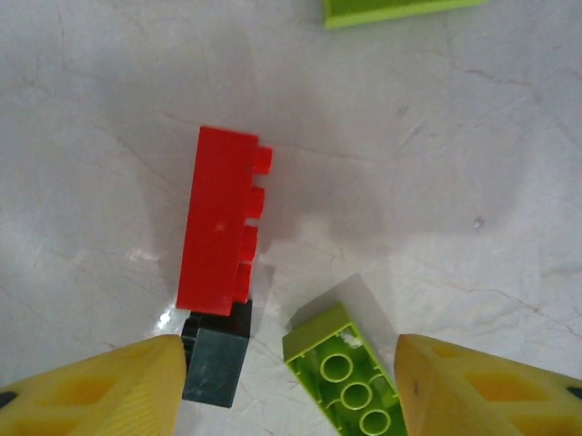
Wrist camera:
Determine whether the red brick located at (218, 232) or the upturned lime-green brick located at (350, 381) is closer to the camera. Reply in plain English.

In the comparison between the red brick located at (218, 232) and the upturned lime-green brick located at (350, 381), the closer to the camera is the red brick.

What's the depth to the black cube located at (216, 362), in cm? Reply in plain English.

The black cube located at (216, 362) sits 13.0 cm from the camera.

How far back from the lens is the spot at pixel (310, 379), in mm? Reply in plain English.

The camera is separated from the spot at pixel (310, 379) by 151 mm.

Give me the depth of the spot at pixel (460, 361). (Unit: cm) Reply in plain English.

The z-distance from the camera to the spot at pixel (460, 361) is 7.3 cm.

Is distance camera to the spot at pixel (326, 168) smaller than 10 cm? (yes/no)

no

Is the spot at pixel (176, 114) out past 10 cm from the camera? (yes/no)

yes

